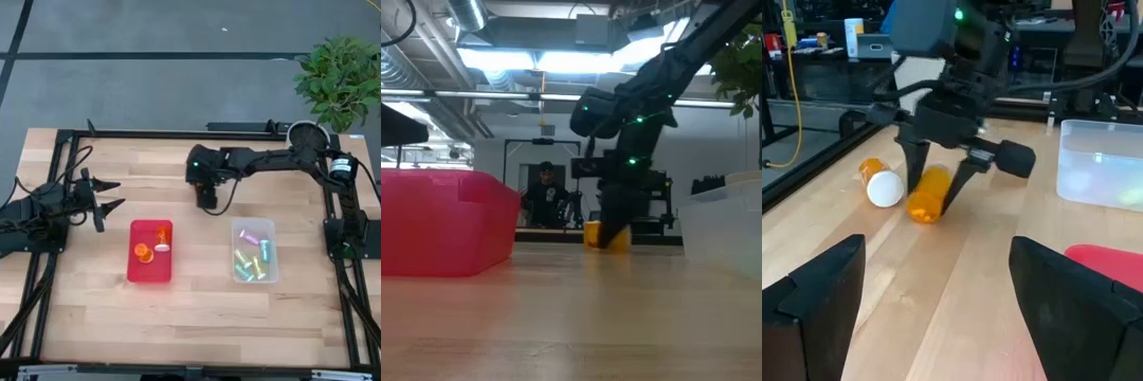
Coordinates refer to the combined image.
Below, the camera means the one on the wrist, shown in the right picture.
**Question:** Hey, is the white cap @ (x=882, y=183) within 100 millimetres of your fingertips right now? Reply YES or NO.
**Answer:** NO

